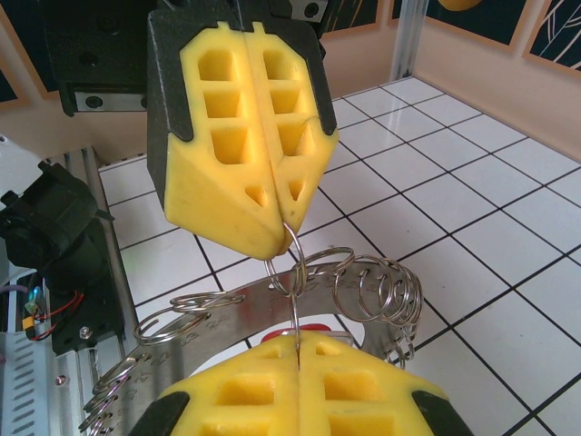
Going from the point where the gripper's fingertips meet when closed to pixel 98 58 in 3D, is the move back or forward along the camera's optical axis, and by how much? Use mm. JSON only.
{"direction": "forward", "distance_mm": 26}

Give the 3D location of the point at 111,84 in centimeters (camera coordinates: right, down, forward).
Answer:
(-6.6, -5.0, 13.1)

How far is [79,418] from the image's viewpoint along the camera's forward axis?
0.333 m

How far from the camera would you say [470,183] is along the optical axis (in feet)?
1.829

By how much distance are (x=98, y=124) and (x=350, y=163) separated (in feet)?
1.500

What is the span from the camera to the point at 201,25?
0.102 meters

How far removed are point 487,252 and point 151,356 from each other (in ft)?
1.479

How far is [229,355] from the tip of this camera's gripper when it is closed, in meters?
0.302

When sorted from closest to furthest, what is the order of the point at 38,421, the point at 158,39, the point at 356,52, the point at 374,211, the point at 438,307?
the point at 158,39 → the point at 38,421 → the point at 438,307 → the point at 374,211 → the point at 356,52

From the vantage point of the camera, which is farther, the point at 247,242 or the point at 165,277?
the point at 165,277

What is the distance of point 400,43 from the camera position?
0.838 m

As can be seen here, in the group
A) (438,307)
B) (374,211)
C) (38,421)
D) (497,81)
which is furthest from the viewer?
(497,81)

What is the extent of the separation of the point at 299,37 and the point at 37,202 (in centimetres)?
32.8

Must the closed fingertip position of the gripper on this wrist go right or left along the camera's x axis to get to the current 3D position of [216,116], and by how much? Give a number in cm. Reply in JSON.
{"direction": "left", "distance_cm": 2.3}

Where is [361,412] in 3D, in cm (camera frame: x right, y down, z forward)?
(1.2, 3.1, 5.8)

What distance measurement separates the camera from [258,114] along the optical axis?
0.101 meters

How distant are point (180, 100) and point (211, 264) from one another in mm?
383

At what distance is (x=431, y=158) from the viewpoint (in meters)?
0.605

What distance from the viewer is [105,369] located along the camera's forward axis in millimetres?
367

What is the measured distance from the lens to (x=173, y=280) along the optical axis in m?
0.444

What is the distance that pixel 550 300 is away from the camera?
1.336 feet

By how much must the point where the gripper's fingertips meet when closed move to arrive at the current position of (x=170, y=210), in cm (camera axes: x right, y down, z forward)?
(-3.8, -3.8, 1.3)

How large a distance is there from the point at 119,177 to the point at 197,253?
0.233m

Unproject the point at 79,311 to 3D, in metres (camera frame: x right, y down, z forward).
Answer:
(-0.240, 0.101, 0.404)

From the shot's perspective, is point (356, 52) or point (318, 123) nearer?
point (318, 123)

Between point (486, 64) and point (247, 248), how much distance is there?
79.5 cm
